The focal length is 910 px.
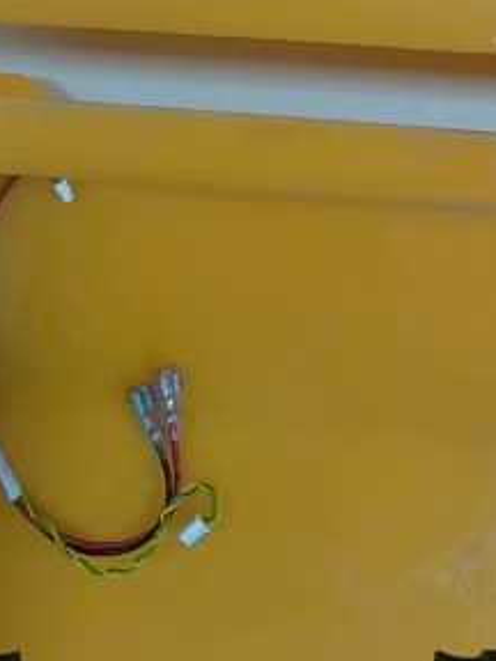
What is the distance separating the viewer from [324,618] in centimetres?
29.1

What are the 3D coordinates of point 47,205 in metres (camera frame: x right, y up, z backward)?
(-0.055, 0.034, -0.244)

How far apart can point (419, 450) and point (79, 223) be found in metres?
0.12

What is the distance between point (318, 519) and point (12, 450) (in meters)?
0.09

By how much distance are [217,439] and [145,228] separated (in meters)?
0.07

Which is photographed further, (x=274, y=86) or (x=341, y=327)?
(x=341, y=327)

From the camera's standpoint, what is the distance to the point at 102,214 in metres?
0.24

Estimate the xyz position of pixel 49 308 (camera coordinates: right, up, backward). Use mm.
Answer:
(-56, 6, -255)

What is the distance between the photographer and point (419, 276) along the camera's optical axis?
245 mm

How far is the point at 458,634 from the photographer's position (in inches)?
11.42

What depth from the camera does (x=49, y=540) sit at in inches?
11.26

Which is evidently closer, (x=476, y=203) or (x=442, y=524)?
(x=476, y=203)

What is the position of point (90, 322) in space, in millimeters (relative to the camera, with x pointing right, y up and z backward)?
(-44, 3, -256)

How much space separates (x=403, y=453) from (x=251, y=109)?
0.11 metres

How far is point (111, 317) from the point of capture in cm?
25.6

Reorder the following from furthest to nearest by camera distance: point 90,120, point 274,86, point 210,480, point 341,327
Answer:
point 210,480 > point 341,327 > point 274,86 > point 90,120

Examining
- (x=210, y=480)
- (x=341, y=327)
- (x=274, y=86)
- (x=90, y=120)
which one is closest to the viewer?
(x=90, y=120)

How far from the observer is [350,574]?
0.28 metres

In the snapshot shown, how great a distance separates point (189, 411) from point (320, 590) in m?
0.07

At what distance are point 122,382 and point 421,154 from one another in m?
0.13

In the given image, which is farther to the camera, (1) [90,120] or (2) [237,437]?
(2) [237,437]

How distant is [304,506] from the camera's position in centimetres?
27.6

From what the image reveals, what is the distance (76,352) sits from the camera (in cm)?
26.0
